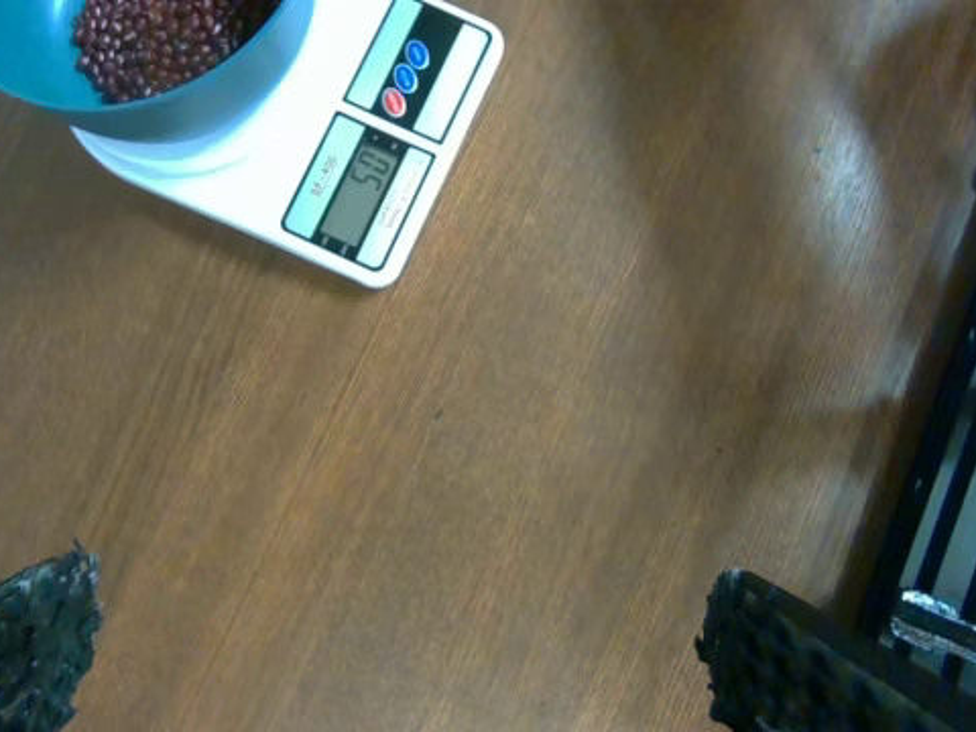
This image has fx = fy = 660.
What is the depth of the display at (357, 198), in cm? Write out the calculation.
True size: about 5.1 cm
Opposite edges: (338, 239), (381, 149)
Apparent size = sqrt((381 - 338)^2 + (239 - 149)^2) = 100 px
Distance from the camera = focal length * true size / apparent size = 660 * 5.1 / 100 = 33.7 cm
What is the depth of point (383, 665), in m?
0.311
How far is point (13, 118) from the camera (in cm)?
37.4
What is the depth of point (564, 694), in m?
0.303
